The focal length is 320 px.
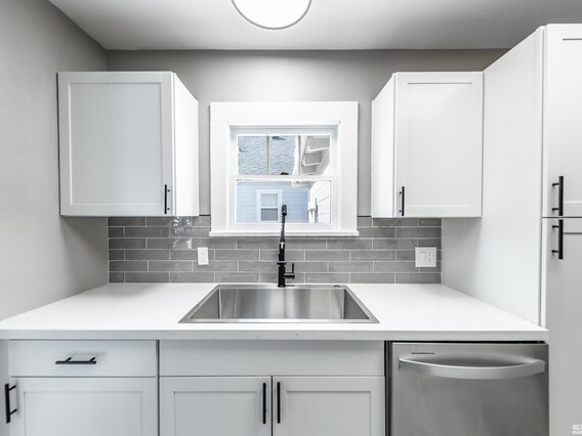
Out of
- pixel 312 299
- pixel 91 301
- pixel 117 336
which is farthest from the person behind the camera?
pixel 312 299

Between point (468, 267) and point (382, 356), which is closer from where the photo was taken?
point (382, 356)

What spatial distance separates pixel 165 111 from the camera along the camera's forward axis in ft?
5.18

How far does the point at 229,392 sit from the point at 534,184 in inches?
57.5

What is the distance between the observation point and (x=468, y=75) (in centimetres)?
163

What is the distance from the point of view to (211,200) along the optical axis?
2.01 m

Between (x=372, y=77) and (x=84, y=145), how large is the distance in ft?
5.61

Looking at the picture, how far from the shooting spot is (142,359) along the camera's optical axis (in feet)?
4.04

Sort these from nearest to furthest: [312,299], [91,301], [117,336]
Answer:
[117,336] → [91,301] → [312,299]

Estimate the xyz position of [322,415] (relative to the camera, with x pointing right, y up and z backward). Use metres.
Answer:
(0.12, -0.77, -1.24)

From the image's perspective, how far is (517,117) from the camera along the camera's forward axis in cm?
137

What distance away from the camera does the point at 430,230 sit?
202 centimetres

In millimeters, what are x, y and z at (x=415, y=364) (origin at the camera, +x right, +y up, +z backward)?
(475, -562, -1213)

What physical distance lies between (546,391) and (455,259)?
78cm

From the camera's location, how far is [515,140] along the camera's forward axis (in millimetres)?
1384

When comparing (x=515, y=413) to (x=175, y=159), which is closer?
(x=515, y=413)

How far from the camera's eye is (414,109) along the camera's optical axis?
1633mm

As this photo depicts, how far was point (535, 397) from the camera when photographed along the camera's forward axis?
1224 mm

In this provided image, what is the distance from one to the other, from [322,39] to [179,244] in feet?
5.01

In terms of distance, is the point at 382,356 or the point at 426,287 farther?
the point at 426,287

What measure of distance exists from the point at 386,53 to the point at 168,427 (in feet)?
7.52

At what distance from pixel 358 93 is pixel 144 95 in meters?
1.25

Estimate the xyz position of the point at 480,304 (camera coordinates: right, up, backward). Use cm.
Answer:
(94, -43, -158)
